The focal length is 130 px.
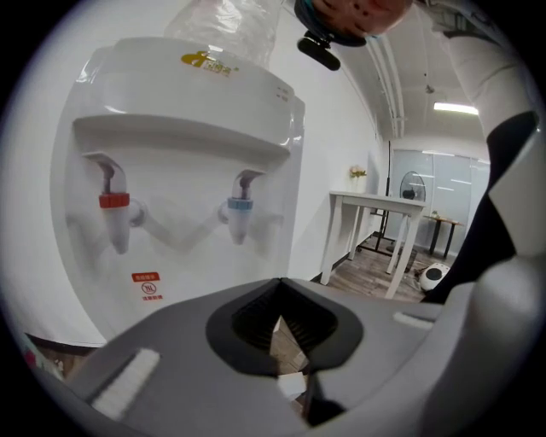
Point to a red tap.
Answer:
(113, 201)

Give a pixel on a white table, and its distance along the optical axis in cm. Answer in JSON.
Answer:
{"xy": [375, 206], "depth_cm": 63.9}

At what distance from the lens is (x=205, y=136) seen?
10.5cm

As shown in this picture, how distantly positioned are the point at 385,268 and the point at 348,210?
2.968ft

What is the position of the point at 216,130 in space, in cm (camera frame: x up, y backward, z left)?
(8.1, -10.1, 5.4)

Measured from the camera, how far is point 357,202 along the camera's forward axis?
726 millimetres

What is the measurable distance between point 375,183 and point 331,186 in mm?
1863

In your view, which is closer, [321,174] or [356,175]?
[321,174]

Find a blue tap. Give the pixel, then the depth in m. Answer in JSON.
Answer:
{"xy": [240, 207], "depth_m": 0.114}

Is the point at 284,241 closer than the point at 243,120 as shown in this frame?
No

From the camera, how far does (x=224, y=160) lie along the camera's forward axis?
0.13 m

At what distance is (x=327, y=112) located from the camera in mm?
674

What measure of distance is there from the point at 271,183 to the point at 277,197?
0.02 meters

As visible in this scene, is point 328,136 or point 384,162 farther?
point 384,162

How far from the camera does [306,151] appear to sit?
611 mm

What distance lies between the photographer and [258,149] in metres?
0.15

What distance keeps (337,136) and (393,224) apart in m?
3.02

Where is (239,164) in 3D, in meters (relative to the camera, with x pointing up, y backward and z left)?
(0.063, -0.146, 0.042)

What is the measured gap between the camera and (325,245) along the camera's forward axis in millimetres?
930

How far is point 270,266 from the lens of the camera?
191 millimetres

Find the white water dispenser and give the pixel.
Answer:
[188,120]
